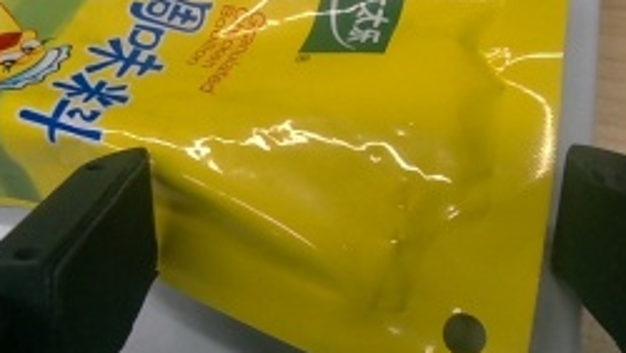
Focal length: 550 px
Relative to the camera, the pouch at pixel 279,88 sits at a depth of 10.7 cm.
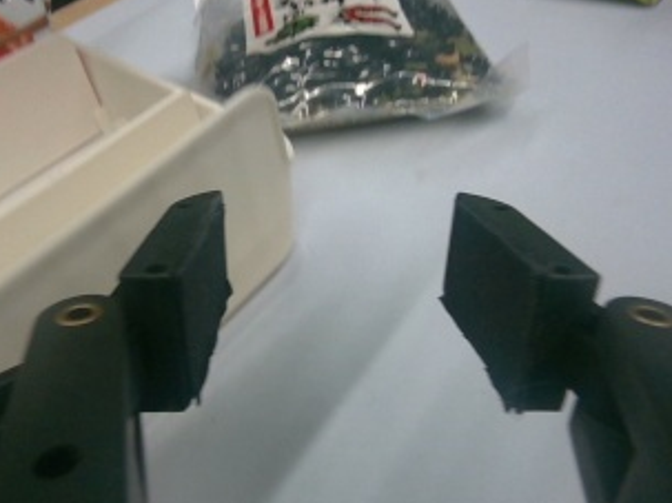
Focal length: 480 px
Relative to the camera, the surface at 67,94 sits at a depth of 25.7 cm.
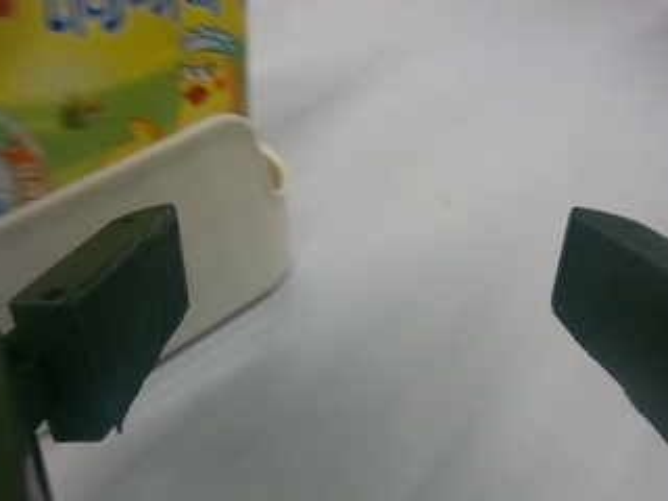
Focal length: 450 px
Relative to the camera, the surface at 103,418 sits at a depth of 7.1 cm.
